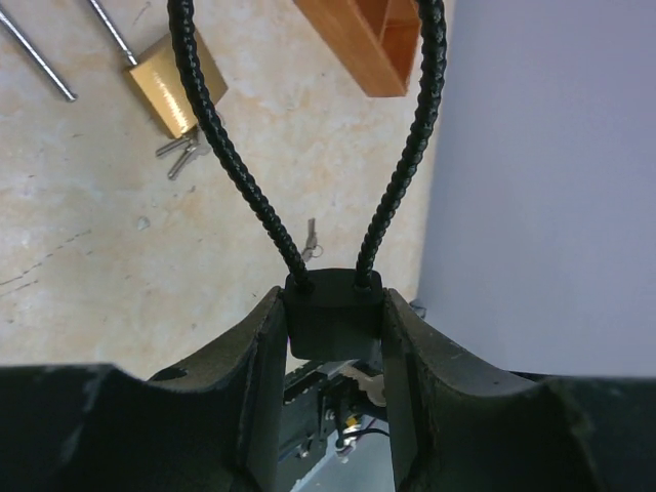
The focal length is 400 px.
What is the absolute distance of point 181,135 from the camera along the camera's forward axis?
0.26 metres

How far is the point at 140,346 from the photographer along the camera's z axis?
0.851ft

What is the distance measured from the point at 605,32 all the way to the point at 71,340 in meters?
0.82

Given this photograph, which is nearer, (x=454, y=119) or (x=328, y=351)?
(x=328, y=351)

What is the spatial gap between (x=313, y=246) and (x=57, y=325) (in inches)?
9.65

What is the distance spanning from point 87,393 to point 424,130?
8.7 centimetres

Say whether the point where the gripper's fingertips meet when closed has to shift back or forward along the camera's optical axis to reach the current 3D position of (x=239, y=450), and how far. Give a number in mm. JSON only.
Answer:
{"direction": "back", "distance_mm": 79}

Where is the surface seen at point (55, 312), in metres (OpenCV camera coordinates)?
(-0.147, 0.035, 0.210)

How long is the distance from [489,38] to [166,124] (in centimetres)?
68.8

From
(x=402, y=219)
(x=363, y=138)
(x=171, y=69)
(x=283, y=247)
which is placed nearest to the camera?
(x=283, y=247)

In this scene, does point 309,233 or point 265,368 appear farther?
point 309,233

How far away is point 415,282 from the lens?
0.76 meters

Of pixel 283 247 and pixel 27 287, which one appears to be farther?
pixel 27 287

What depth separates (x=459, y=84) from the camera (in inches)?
29.52

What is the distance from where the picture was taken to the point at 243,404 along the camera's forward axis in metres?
0.07

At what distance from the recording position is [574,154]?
26.25 inches

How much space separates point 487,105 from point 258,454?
30.37 inches

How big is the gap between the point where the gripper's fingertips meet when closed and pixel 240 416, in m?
0.08

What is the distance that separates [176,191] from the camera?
0.26 metres

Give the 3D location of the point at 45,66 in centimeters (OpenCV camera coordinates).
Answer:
(-13.4, -8.4, 18.4)

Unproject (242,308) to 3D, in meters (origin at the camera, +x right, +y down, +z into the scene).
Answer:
(-0.077, 0.052, 0.341)

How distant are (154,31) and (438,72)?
0.21 metres

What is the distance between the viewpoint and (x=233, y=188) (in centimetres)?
30.8

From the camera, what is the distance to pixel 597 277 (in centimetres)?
66.3

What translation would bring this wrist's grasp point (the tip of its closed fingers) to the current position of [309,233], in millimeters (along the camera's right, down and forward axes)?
(-26, -33, 261)

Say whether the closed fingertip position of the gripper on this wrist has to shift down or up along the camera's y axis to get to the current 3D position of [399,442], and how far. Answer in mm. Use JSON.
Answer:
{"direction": "down", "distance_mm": 29}

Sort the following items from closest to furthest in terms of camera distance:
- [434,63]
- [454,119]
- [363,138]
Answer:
[434,63] → [363,138] → [454,119]
